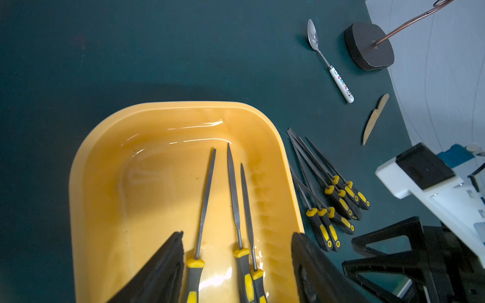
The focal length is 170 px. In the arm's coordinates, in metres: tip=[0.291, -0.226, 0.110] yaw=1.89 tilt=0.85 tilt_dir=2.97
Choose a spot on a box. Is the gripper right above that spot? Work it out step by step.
Box: at (184, 104)
Going straight down, the gripper lands at: (197, 221)
Gap right in the image ≈ -0.031 m
Gap up in the image ≈ 0.092 m
Image right, in the arm's axes = (cos(yaw), sin(yaw)) = (cos(1.89), sin(1.89)) = (-0.314, 0.949)
Image up, in the arm's axes = (-sin(yaw), cos(yaw)) = (-0.949, -0.314)
Move = gap right * image right + gap up * image up = -0.031 * (-0.314, 0.949) + 0.092 * (-0.949, -0.314) = (-0.078, -0.058) m
Target = tip + move = (0.291, -0.226) + (-0.078, -0.058) = (0.213, -0.284) m
Distance to move = sqrt((-0.078)^2 + (-0.058)^2) = 0.097 m
Lined up (within 0.02 m)? 0.097 >= 0.02, so no
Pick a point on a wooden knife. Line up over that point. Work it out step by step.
Wooden knife: at (374, 119)
Going straight down, the gripper lands at: (197, 221)
Gap right in the image ≈ 0.400 m
Gap up in the image ≈ 0.183 m
Image right, in the arm's axes = (cos(yaw), sin(yaw)) = (cos(1.89), sin(1.89)) = (-0.314, 0.949)
Image up, in the arm's axes = (-sin(yaw), cos(yaw)) = (-0.949, -0.314)
Move = gap right * image right + gap up * image up = 0.400 * (-0.314, 0.949) + 0.183 * (-0.949, -0.314) = (-0.299, 0.322) m
Target = tip + move = (0.291, -0.226) + (-0.299, 0.322) = (-0.008, 0.096) m
Distance to move = sqrt((-0.299)^2 + 0.322^2) = 0.439 m
Lined up before the move (within 0.02 m)? 0.439 >= 0.02, so no
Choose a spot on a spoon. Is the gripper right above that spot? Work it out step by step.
Spoon: at (341, 85)
Going straight down, the gripper lands at: (197, 221)
Gap right in the image ≈ 0.283 m
Gap up in the image ≈ 0.230 m
Image right, in the arm's axes = (cos(yaw), sin(yaw)) = (cos(1.89), sin(1.89)) = (-0.314, 0.949)
Image up, in the arm's axes = (-sin(yaw), cos(yaw)) = (-0.949, -0.314)
Move = gap right * image right + gap up * image up = 0.283 * (-0.314, 0.949) + 0.230 * (-0.949, -0.314) = (-0.307, 0.196) m
Target = tip + move = (0.291, -0.226) + (-0.307, 0.196) = (-0.016, -0.030) m
Distance to move = sqrt((-0.307)^2 + 0.196^2) = 0.364 m
Lined up (within 0.02 m)? 0.364 >= 0.02, so no
